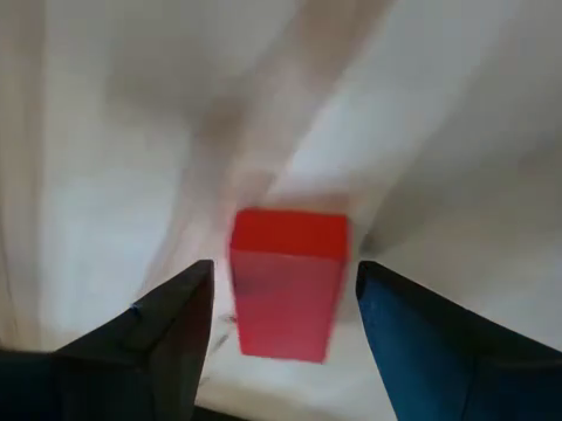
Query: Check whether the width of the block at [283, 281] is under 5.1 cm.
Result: yes
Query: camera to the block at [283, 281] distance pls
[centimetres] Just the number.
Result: 10.2
